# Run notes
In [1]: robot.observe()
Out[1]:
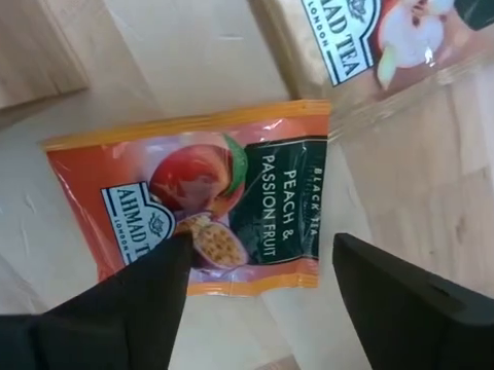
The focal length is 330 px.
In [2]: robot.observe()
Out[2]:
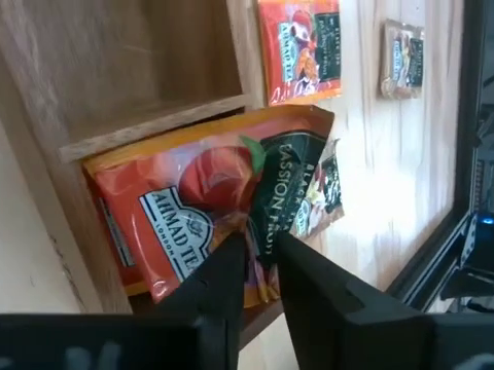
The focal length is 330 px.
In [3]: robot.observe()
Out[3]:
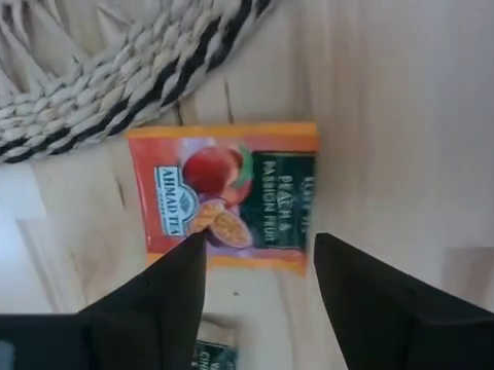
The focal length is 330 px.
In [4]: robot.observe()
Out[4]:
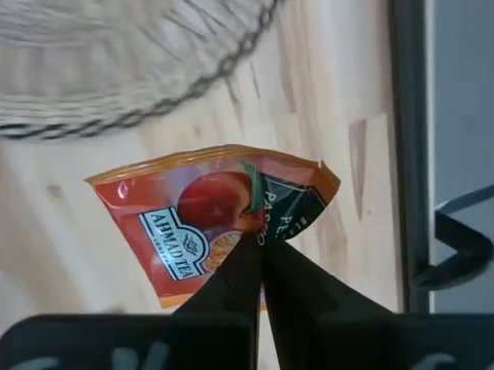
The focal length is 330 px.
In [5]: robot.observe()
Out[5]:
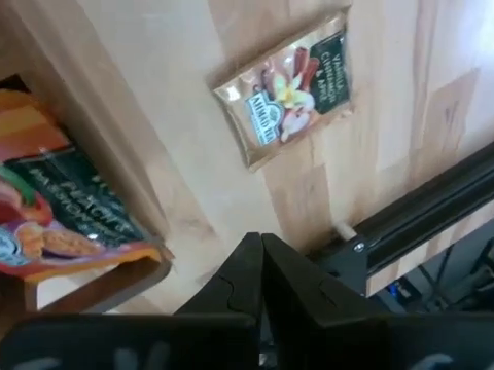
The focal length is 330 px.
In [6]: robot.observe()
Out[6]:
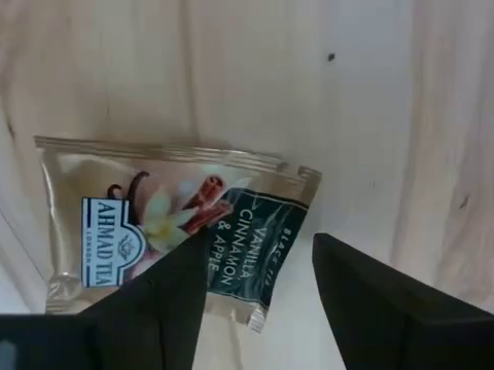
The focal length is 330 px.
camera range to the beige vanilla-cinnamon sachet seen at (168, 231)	3.7 inches
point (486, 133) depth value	3.7 inches
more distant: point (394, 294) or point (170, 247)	Point (170, 247)
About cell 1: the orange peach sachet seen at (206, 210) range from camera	3.6 inches
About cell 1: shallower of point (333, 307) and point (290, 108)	Point (290, 108)
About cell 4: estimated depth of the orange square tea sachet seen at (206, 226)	4.2 inches
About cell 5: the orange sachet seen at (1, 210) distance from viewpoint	3.5 inches
